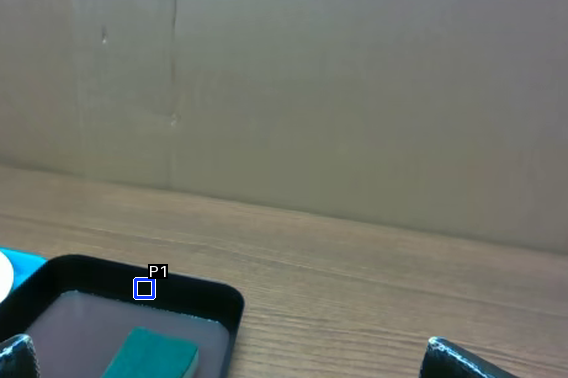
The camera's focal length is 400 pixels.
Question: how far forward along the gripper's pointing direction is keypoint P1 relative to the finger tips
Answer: That'd be 9.5 inches.

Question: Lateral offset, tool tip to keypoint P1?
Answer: Maybe 3.1 inches to the left.

